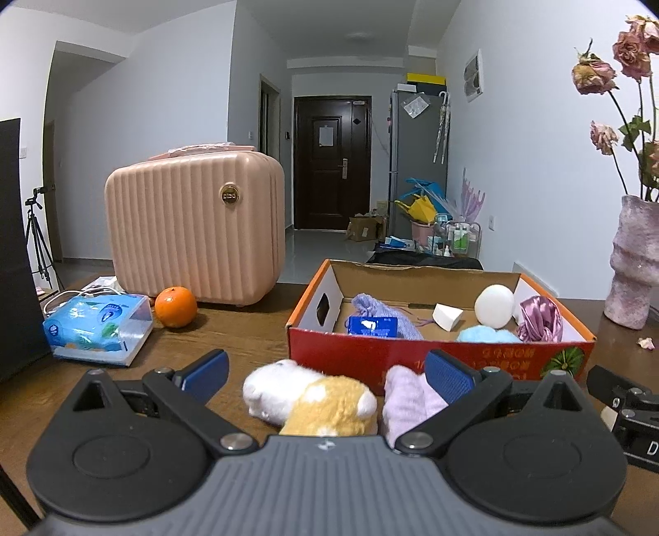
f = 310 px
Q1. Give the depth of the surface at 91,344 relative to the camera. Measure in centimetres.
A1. 28.3 centimetres

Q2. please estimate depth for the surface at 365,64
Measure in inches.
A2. 146.2 inches

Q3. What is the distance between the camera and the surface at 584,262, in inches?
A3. 31.1 inches

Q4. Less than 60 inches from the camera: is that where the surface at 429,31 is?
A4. No

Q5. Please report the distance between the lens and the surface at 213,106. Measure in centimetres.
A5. 235.4 centimetres

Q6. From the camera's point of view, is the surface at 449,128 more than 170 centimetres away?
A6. Yes

